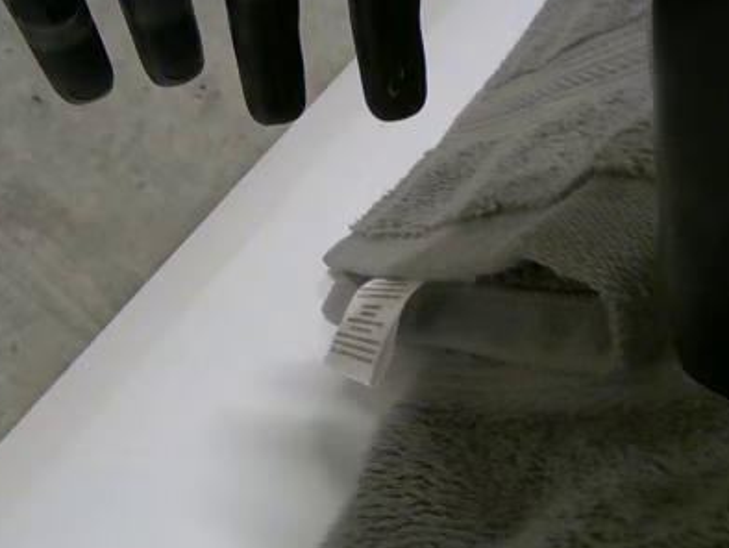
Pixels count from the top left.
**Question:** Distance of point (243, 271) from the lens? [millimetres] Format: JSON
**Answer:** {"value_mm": 438}

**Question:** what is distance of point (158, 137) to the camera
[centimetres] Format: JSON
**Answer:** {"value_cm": 60.3}

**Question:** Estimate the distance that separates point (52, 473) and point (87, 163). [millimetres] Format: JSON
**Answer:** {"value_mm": 265}

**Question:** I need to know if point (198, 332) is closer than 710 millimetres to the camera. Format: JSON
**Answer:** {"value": true}

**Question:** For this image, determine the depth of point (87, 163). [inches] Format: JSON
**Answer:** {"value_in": 22.3}

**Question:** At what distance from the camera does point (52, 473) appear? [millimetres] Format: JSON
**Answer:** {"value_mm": 390}

